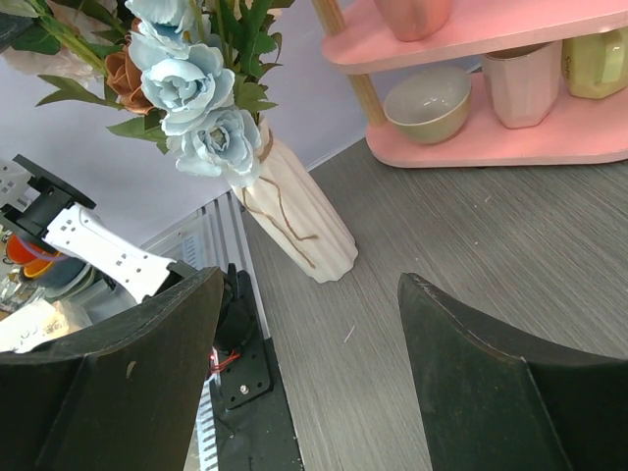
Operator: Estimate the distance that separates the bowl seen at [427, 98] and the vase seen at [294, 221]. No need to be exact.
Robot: 28 cm
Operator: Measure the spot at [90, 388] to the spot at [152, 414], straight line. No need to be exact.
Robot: 3 cm
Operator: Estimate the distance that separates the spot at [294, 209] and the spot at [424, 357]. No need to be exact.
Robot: 31 cm
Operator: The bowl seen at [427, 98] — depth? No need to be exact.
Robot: 54 cm
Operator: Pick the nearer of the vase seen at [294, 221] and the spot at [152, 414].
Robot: The spot at [152, 414]
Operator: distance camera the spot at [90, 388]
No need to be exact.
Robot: 6 cm
